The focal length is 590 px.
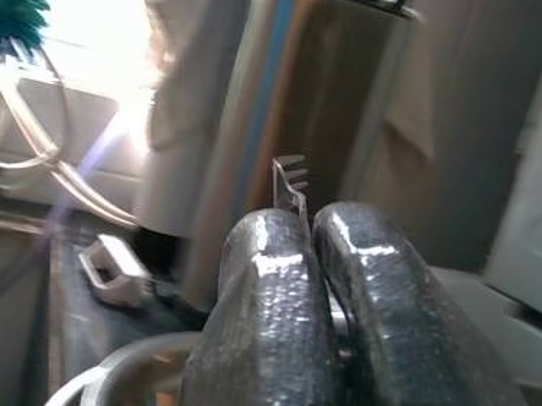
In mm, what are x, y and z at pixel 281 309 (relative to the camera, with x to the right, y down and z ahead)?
(1, 12, 64)

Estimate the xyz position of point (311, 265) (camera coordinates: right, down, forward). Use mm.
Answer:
(5, 8, 74)

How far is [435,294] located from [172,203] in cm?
40.7

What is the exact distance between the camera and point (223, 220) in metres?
0.38

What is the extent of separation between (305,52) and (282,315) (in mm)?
326

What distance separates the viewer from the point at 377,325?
64 mm

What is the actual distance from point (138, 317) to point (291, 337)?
322 millimetres

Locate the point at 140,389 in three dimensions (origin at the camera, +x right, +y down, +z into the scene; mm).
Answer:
(-48, 69, 208)

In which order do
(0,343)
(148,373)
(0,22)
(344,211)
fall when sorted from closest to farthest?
(344,211) < (148,373) < (0,22) < (0,343)

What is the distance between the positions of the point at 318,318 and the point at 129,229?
45.8 cm

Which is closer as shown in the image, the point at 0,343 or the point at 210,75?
the point at 210,75

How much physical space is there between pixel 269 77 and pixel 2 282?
0.32 meters

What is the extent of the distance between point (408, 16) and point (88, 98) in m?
0.31

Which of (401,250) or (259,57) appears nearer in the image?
(401,250)

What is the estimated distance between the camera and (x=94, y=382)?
18.7cm

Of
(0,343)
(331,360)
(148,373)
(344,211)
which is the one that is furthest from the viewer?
(0,343)

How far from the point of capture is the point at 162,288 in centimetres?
41.2

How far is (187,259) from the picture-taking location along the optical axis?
1.311ft

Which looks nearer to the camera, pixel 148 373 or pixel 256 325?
pixel 256 325

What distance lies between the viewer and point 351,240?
7.9cm

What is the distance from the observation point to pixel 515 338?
1.646 ft

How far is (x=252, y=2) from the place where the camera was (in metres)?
0.39

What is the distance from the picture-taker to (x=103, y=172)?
0.56 meters
